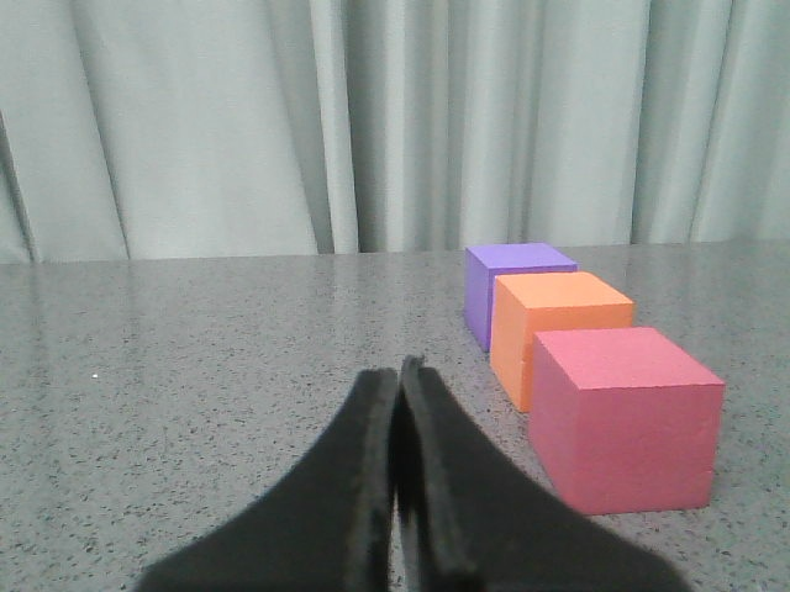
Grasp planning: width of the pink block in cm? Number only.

8.1

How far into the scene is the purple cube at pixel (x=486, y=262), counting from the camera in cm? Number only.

40.4

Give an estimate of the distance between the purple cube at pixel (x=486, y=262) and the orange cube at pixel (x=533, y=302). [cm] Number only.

8.9

